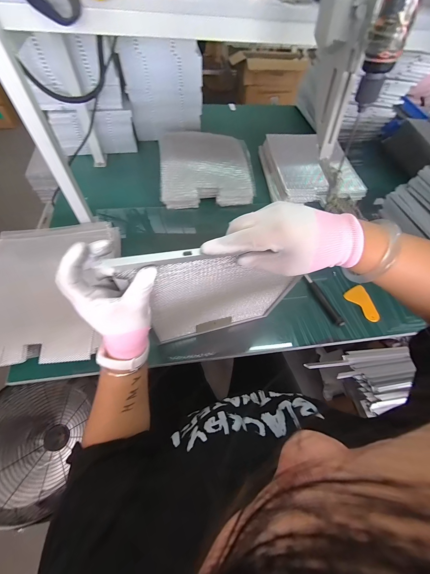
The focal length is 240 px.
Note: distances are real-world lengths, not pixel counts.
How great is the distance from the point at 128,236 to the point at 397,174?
112.4 centimetres

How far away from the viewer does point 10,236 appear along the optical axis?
2.093 feet

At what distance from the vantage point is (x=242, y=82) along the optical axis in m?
2.106

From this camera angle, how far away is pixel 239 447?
11.29 inches

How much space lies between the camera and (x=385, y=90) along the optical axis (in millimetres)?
890

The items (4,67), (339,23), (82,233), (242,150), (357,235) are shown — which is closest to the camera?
(357,235)

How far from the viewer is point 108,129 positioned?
2.733ft

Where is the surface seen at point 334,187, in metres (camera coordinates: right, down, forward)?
(0.189, -0.158, 0.378)

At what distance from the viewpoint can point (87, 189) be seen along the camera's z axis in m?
0.934

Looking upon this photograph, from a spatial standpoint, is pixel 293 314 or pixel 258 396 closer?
pixel 258 396

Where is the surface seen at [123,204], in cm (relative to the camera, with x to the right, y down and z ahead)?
(-39.2, -35.0, 101.2)

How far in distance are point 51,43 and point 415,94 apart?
1.946 meters

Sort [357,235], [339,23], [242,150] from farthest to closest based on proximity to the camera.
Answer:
[242,150] > [339,23] > [357,235]

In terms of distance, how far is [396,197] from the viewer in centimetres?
65.9

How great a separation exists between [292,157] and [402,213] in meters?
0.415

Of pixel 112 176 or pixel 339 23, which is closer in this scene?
pixel 339 23

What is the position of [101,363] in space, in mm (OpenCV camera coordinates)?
(-148, 99, 310)

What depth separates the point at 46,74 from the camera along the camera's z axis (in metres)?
0.667

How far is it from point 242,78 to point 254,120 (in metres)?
1.510

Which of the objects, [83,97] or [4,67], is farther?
[83,97]

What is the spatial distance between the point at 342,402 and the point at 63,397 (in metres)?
1.185

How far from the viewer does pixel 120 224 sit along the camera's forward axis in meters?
1.037

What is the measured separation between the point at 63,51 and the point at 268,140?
0.658 metres
